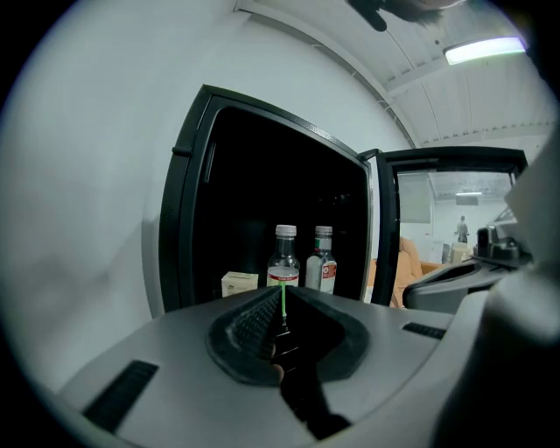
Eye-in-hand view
Locate a red label and estimate the distance from the camera (centimeters). Answer: (328, 272), 27.1 cm
Distance, the spot at (395, 238) to the spot at (328, 249)? Answer: 14.8 cm
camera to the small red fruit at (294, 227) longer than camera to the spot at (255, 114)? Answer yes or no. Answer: This image doesn't seem to have a small red fruit in it.
